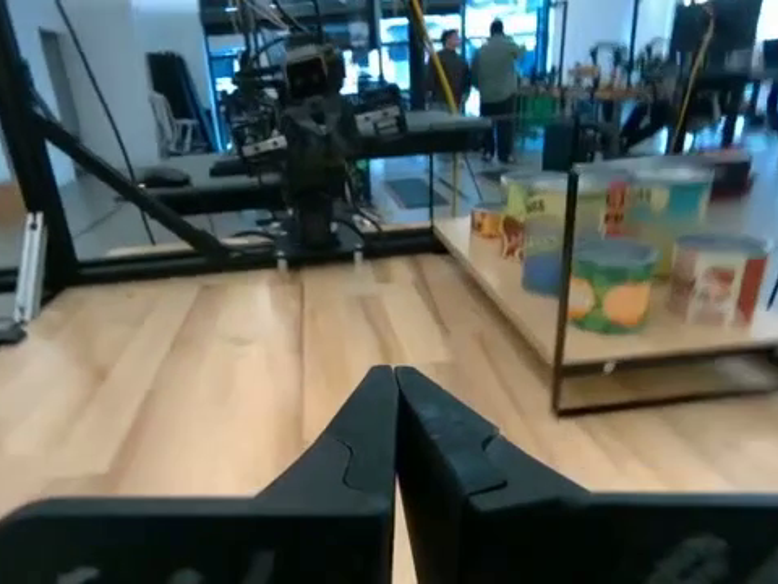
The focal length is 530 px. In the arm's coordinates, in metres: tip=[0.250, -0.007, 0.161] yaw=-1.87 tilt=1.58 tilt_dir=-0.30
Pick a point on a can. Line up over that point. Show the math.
Can: at (717, 258)
Spot straight below the gripper: below the picture
Offset right in the picture ≈ 0.261 m
Offset up in the picture ≈ 0.278 m
Picture right, in the arm's axes = (cos(yaw), sin(yaw)) = (cos(-1.87), sin(-1.87)) = (-0.295, -0.956)
Picture up, in the arm's axes = (-sin(yaw), cos(yaw)) = (0.956, -0.295)
Move = offset right × picture right + offset up × picture up = 0.261 × (-0.295, -0.956) + 0.278 × (0.956, -0.295) = (0.189, -0.332) m
Goal = tip + move = (0.250, -0.007) + (0.189, -0.332) = (0.439, -0.339) m
Length of the move = √(0.189² + (-0.332)²) = 0.382 m
Lined up before moving (within 0.02 m)? 0.382 ≥ 0.02, so no
